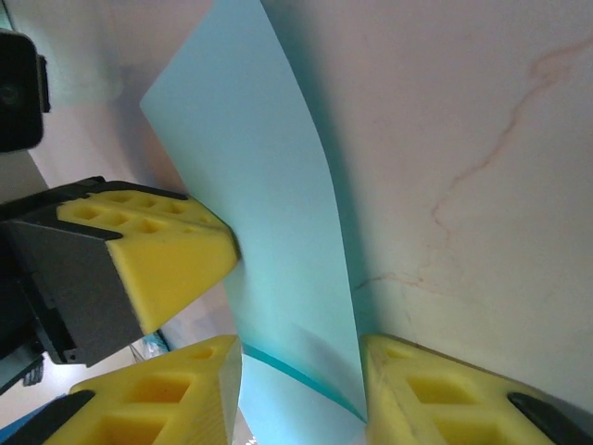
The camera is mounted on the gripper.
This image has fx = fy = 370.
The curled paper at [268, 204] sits 10 centimeters from the camera.
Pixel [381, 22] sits 6 centimeters from the camera.
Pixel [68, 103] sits 30 centimeters from the camera.
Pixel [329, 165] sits 8 centimeters from the camera.
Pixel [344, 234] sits 9 centimeters from the camera.
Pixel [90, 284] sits 12 centimeters from the camera.
